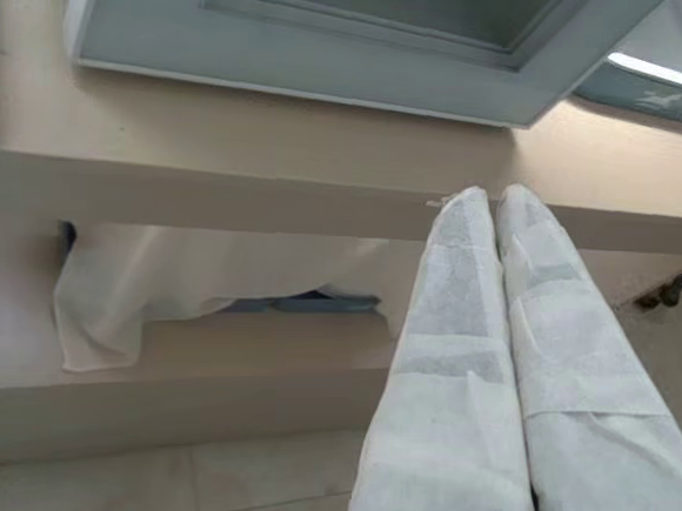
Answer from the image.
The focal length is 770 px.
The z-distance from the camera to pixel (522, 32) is 55.2 cm.
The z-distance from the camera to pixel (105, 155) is 49.4 cm.
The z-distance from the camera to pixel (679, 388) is 192.1 cm.
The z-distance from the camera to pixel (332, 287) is 105.0 cm.
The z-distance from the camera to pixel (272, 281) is 96.2 cm.
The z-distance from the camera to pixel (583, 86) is 74.4 cm.
